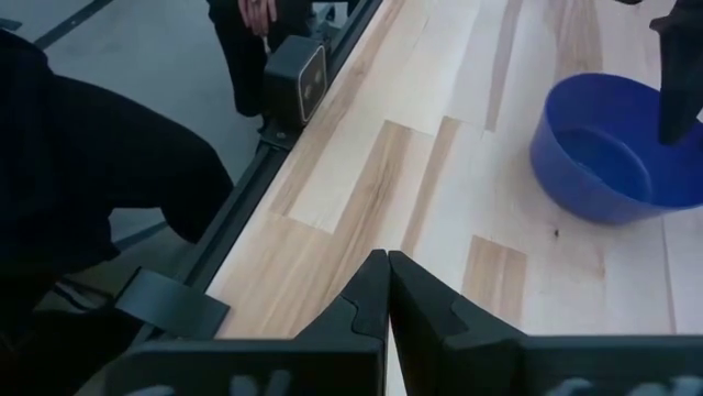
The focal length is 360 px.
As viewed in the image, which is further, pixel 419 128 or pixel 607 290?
pixel 419 128

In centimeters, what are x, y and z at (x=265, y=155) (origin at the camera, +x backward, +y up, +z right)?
(-25.6, 3.2, -6.3)

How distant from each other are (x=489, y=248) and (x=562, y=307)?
54 mm

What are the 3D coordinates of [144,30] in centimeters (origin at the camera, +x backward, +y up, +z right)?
(-158.0, 76.1, -93.3)

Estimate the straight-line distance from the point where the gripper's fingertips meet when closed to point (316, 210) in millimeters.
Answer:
132

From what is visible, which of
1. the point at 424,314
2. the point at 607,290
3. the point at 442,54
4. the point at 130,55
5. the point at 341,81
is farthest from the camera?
the point at 130,55

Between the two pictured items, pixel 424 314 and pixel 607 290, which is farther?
pixel 607 290

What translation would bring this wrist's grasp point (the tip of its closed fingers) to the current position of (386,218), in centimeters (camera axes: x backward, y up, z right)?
(-12.8, 0.7, 1.2)

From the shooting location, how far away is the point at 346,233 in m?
0.229

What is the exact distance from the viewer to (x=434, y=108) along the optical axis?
29.4 cm

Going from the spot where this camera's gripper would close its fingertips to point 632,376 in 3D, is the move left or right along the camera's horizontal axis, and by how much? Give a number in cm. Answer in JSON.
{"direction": "right", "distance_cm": 1.8}

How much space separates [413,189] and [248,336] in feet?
0.462

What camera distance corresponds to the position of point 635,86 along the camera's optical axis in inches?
10.44

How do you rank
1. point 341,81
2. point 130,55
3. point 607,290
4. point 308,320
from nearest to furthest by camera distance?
point 308,320
point 607,290
point 341,81
point 130,55

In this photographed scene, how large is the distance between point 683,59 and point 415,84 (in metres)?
0.174

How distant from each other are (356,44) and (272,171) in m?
0.159

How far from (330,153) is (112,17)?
1906 millimetres

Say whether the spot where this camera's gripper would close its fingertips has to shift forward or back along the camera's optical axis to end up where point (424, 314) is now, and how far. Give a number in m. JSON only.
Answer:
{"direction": "back", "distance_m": 0.041}

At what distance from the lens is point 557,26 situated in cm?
37.2

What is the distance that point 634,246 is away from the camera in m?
0.242

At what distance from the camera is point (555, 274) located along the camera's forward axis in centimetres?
22.7

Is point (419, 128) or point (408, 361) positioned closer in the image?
point (408, 361)

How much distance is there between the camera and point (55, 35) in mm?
1517

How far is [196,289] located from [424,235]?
0.143m

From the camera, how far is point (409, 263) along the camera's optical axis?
95 mm

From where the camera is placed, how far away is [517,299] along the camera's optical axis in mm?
216

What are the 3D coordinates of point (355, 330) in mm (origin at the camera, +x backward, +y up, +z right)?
(-61, -22, 0)
